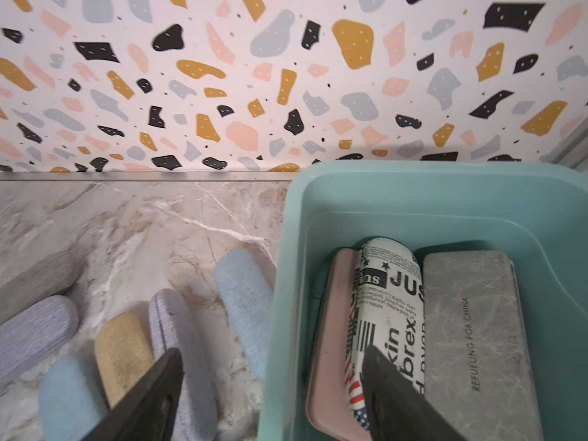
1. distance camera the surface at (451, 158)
Roughly 42.3 centimetres.
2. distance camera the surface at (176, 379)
Roughly 8.7 centimetres.
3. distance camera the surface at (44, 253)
Roughly 37.7 centimetres.
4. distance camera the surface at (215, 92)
Roughly 35.1 centimetres.
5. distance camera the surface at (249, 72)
Roughly 32.9 centimetres.
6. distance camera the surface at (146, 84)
Roughly 34.5 centimetres.
